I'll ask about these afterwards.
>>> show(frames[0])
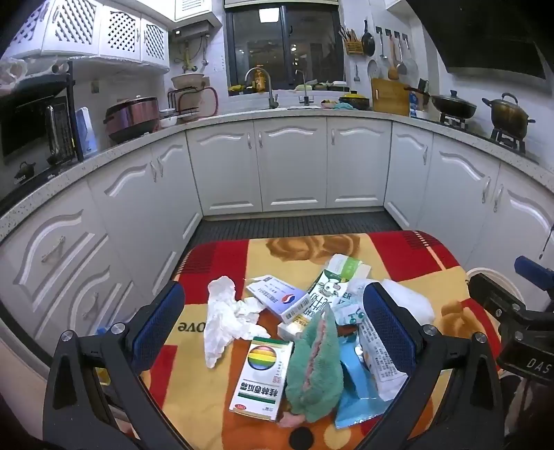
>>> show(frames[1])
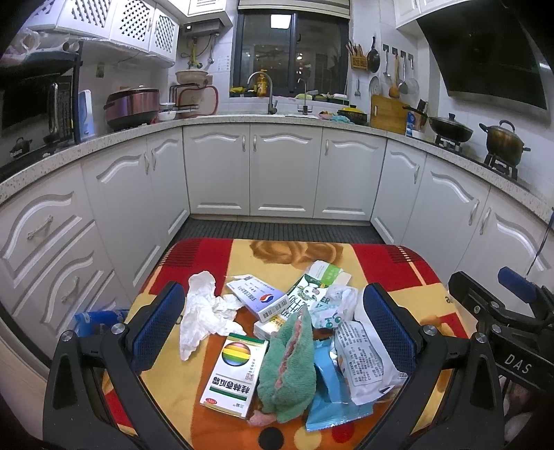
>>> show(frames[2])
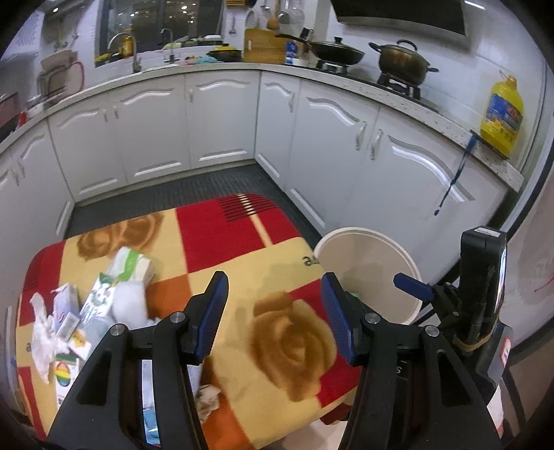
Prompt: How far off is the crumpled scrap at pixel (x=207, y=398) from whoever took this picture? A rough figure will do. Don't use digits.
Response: fourteen centimetres

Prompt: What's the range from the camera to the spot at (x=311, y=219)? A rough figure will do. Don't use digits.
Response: one hundred five centimetres

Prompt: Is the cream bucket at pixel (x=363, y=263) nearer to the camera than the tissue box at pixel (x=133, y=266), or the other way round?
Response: the tissue box

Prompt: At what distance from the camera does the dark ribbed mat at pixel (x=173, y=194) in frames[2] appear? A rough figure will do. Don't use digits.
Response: one hundred twenty-three centimetres

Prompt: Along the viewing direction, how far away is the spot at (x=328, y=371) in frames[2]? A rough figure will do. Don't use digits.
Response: twenty centimetres

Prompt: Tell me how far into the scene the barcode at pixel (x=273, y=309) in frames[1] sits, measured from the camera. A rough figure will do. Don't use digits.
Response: twenty-five centimetres

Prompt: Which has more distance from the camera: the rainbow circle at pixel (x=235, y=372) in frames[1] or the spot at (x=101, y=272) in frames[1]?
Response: the spot at (x=101, y=272) in frames[1]

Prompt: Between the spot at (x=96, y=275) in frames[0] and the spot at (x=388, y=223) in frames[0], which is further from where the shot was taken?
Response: the spot at (x=388, y=223) in frames[0]

